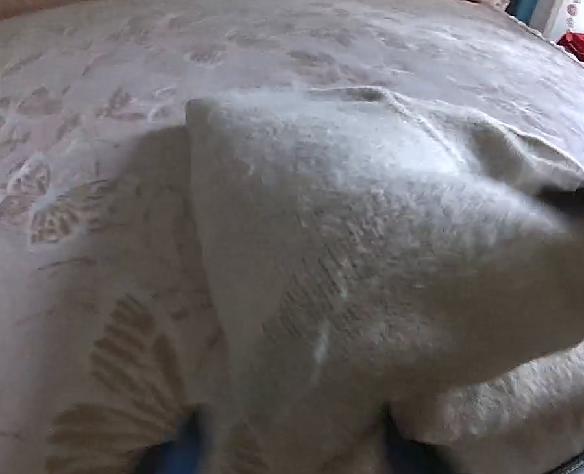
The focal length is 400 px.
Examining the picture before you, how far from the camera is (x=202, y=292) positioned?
0.647 ft

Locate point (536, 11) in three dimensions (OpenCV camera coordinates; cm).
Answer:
(124.6, -125.0, 156.1)

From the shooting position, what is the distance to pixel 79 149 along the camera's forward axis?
0.275 meters

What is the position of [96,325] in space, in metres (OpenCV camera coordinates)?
(-0.096, 0.040, 0.176)

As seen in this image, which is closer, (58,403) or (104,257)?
(58,403)

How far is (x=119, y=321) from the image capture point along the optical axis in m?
0.179

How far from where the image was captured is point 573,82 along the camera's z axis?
0.709 metres

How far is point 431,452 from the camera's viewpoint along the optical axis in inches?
3.41

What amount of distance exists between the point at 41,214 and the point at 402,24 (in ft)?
2.275

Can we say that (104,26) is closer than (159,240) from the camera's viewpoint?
No

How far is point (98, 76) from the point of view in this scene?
14.77 inches

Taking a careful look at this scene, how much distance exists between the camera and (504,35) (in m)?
0.876

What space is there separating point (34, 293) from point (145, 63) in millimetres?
317

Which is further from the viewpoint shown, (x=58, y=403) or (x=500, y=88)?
(x=500, y=88)

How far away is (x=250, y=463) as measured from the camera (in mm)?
144

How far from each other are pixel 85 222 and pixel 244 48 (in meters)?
0.322

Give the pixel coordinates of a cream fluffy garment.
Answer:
[355, 222]

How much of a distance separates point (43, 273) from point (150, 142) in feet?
0.437
